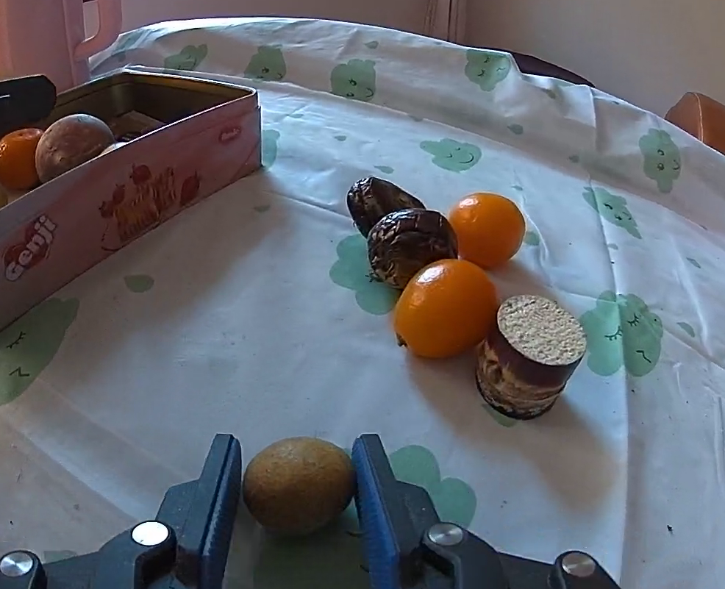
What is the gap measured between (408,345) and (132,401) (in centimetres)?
9.7

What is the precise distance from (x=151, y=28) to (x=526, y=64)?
6.043 feet

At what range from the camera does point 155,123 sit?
0.981 feet

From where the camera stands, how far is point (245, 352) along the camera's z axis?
0.154m

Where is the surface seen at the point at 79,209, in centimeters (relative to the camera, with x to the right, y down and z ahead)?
(-11.8, -3.9, 16.3)

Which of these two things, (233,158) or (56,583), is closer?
(56,583)

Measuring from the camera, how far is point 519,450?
138 mm

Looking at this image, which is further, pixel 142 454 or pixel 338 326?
pixel 338 326

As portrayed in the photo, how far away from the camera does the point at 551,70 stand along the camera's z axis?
1804mm

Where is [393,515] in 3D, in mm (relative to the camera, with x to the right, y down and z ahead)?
(7, 43, 82)

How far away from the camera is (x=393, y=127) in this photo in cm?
33.9

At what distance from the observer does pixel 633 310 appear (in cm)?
19.9

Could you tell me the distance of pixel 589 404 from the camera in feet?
0.506

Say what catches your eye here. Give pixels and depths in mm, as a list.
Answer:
- small brownish-green oval fruit (298, 487): 98 mm

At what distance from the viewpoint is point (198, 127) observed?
20.7cm

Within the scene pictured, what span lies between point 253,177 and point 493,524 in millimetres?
219

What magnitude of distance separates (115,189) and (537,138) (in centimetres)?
32.0

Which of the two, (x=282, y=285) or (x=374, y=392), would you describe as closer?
(x=374, y=392)
